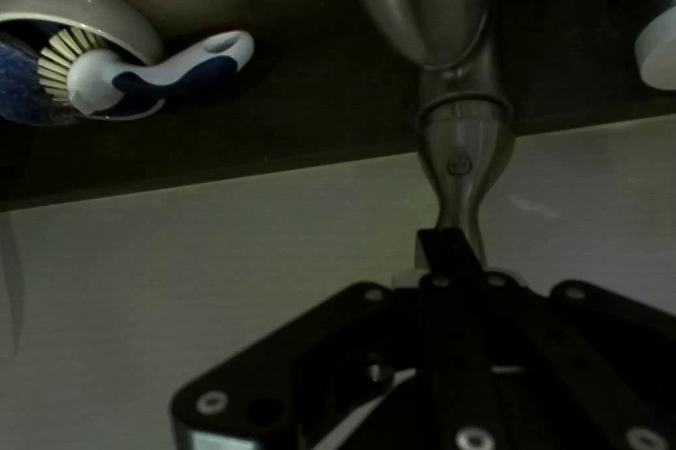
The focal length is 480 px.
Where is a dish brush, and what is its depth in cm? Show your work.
Pixel: (111, 88)
Edges: (37, 71), (231, 75)
Size in pixels = √((231 − 37)² + (75 − 71)²) = 194 px
Actual size ≈ 13.8 cm
Distance = focal length × actual size ÷ size in pixels = 480 × 13.8 ÷ 194 = 34.1 cm
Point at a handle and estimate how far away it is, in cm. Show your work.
Pixel: (193, 71)
Edges: (117, 88), (253, 50)
Size in pixels = √((253 − 117)² + (88 − 50)²) = 141 px
Actual size ≈ 10.6 cm
Distance = focal length × actual size ÷ size in pixels = 480 × 10.6 ÷ 141 = 36.1 cm
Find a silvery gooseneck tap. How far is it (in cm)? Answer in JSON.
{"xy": [429, 12], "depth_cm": 12.1}
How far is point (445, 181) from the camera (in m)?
0.222
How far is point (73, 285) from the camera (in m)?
0.433
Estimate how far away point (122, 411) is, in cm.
37.8
